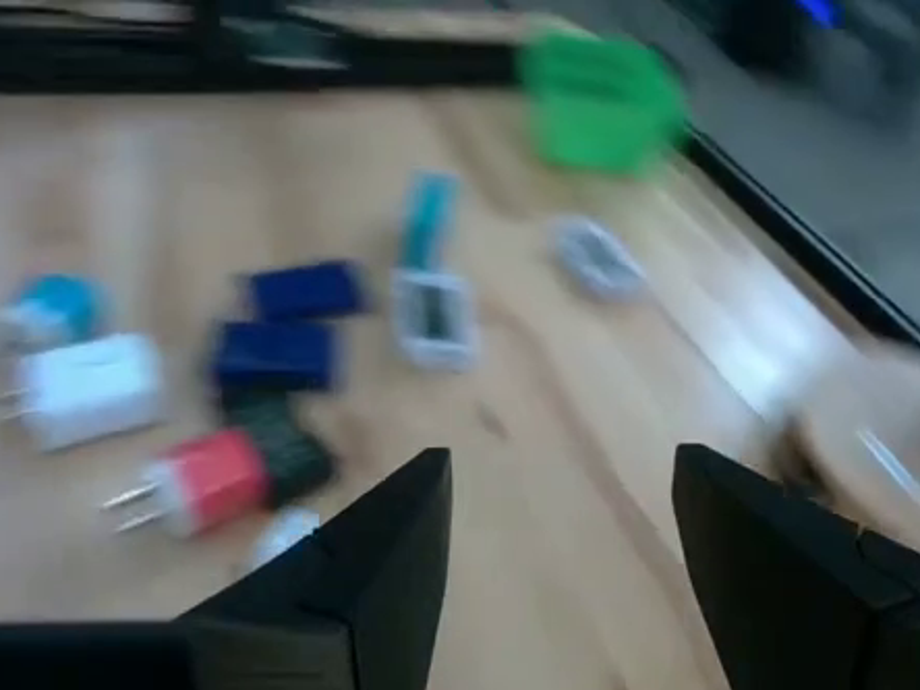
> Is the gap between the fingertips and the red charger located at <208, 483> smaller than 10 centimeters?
No.
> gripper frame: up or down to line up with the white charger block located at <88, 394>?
down
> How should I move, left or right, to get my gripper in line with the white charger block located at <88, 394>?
left
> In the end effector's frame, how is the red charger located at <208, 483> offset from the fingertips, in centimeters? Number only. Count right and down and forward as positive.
-12.7, 7.5, 13.0
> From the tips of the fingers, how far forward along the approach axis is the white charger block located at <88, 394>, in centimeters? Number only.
15.9
